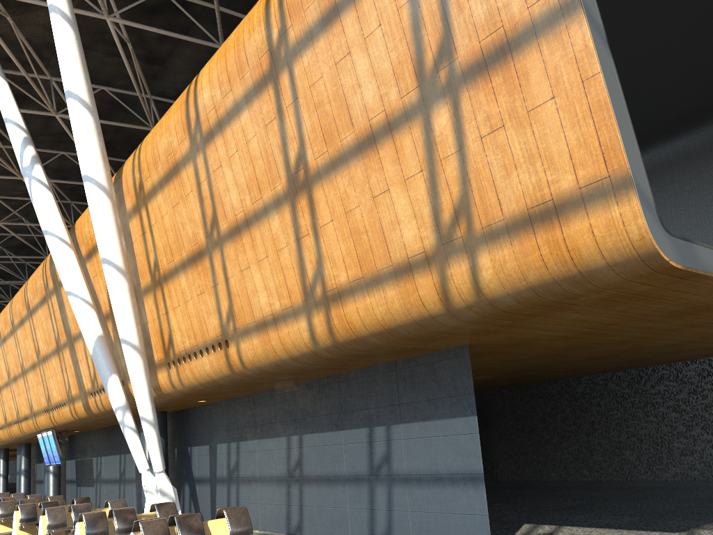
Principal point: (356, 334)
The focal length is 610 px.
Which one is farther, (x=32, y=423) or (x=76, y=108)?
(x=32, y=423)

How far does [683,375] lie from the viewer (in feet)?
55.2

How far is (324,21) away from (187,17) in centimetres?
1800

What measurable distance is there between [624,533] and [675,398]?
8.81 meters

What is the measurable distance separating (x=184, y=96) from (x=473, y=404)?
713 cm

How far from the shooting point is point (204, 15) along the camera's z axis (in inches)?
895

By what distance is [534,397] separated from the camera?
20.5m

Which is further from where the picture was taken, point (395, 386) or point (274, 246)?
point (395, 386)

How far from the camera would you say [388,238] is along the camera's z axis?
295 inches

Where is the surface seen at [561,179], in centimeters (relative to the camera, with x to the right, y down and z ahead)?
(190, -144, 569)

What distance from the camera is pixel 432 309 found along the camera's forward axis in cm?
730

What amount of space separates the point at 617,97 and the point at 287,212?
4.86 m

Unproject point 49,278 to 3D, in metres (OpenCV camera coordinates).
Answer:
(-9.15, -1.64, 18.27)

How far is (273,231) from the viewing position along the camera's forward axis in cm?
926

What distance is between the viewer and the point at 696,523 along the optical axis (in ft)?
32.7

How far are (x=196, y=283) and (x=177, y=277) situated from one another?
29.3 inches

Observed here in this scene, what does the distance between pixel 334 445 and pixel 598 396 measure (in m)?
10.6

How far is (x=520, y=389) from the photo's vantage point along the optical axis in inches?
826

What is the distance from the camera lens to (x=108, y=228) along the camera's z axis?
12723mm

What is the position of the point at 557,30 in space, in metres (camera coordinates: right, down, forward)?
(1.78, -2.69, 5.44)

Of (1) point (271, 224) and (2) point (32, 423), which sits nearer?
(1) point (271, 224)

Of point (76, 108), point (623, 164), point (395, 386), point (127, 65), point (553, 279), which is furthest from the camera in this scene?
point (127, 65)

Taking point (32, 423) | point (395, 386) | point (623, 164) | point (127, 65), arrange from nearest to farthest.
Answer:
point (623, 164) < point (395, 386) < point (127, 65) < point (32, 423)
